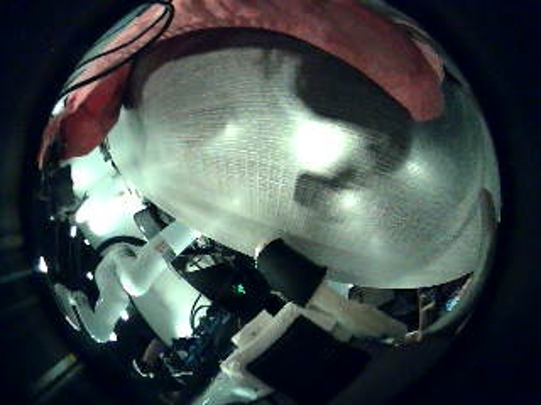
How far into the scene is the surface at (x=183, y=130), counting from the camera, in cm?
11.2 cm
From the camera's point of view, which is nearer: the surface at (x=345, y=252) or the surface at (x=300, y=134)?
the surface at (x=300, y=134)
depth of the surface at (x=198, y=274)
Use cm.
39.1 cm
Depth difference? the surface at (x=345, y=228) vs. the surface at (x=289, y=95). Use cm.
3.0 cm
Give me the depth of the surface at (x=239, y=100). Use cm.
7.5 cm
Based on this photo, what's the distance between the surface at (x=289, y=95) and the surface at (x=300, y=134), in cm?
2.5 cm
